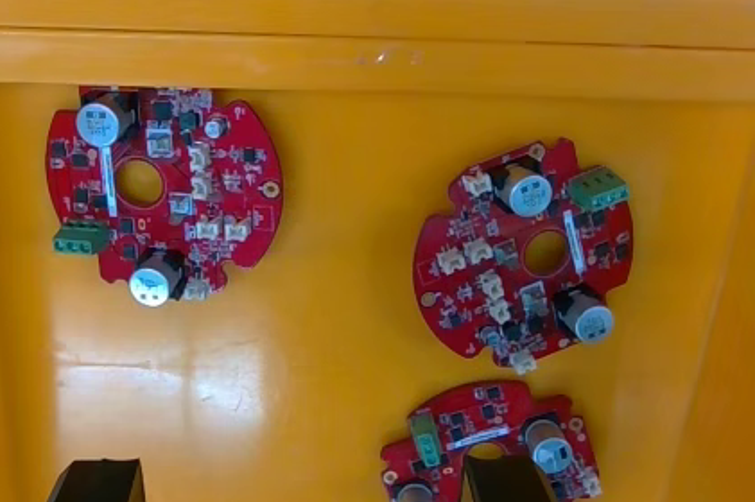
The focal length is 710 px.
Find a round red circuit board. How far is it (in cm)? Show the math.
Position in the image: (217, 187)
Opposite edges: (51, 193), (282, 193)
Size in pixels = 282 - 51 = 231 px
Physical size ~ 8.9 cm
Depth = focal length * physical size / size in pixels = 710 * 8.9 / 231 = 27.4 cm
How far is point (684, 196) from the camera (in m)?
0.28
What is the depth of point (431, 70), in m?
0.19
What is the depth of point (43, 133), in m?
0.27
